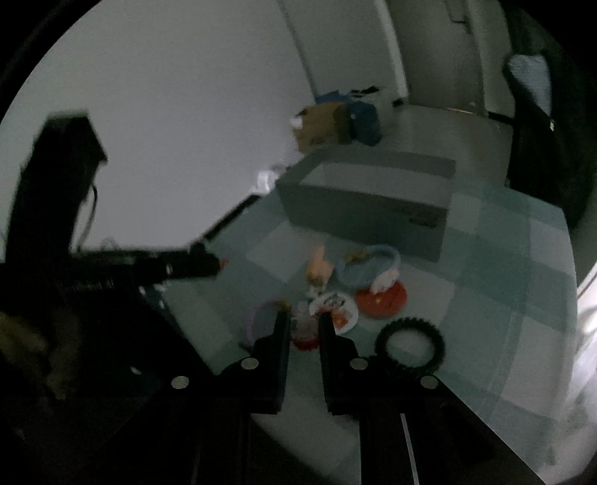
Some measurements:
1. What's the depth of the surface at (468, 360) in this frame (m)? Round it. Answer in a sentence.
I'd estimate 0.12 m.
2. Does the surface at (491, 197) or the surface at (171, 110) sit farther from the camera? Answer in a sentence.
My answer is the surface at (171, 110).
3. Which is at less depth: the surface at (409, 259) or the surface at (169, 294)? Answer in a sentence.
The surface at (409, 259) sits closer.
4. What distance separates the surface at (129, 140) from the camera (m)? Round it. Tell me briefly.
0.60 m, roughly.
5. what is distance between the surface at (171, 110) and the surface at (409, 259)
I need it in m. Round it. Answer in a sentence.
I'd say 0.99 m.
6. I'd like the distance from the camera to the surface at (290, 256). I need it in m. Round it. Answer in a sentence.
I'd say 0.23 m.
